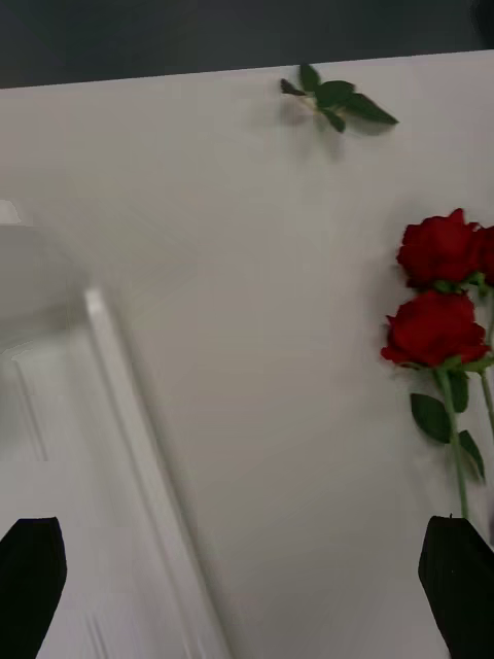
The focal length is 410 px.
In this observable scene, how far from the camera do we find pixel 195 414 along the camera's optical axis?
318 millimetres

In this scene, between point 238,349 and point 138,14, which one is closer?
point 238,349

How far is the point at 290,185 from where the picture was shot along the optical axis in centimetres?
39.0

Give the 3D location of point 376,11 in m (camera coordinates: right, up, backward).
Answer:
(0.509, 1.235, -1.548)

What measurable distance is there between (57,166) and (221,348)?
0.661 ft

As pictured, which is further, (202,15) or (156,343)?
(202,15)

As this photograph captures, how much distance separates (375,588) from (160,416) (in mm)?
228

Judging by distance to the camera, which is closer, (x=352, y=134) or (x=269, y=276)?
(x=269, y=276)

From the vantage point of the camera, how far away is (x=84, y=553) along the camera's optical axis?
27.1cm

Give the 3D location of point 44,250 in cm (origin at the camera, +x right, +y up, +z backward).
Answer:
(-15.5, 6.1, -31.1)

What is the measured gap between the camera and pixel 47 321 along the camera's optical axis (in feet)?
0.970

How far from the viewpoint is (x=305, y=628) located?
307mm

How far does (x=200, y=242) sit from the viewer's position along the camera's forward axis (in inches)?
13.78

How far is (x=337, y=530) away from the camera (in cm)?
33.0

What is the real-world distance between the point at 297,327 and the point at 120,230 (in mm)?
172

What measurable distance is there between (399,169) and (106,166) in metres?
0.304

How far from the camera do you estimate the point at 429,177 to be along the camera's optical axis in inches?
17.61

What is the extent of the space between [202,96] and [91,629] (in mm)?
442

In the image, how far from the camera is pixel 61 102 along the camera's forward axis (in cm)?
34.1

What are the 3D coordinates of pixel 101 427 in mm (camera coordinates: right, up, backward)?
(-103, -71, -291)

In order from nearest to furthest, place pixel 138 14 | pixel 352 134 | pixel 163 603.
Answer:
pixel 163 603, pixel 352 134, pixel 138 14

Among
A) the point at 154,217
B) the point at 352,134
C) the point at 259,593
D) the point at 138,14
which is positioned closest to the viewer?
the point at 259,593

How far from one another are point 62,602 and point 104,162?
0.331m
